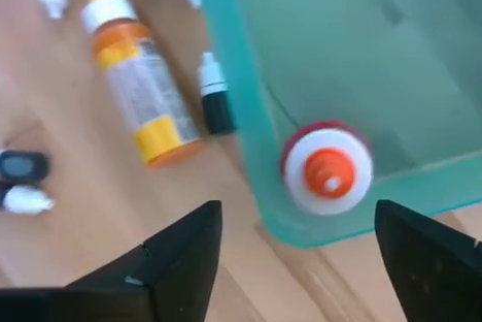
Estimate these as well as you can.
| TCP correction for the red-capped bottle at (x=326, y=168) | 5 mm to the right, then 19 mm up |
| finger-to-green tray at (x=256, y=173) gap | 100 mm |
